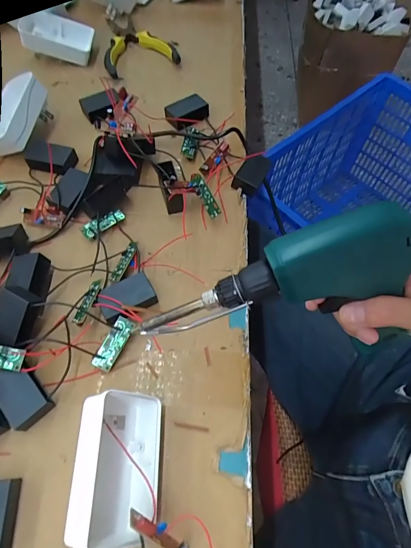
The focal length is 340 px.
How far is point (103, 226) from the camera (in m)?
0.348
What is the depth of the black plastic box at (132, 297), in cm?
31.0
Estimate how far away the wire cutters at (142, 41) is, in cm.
49.9
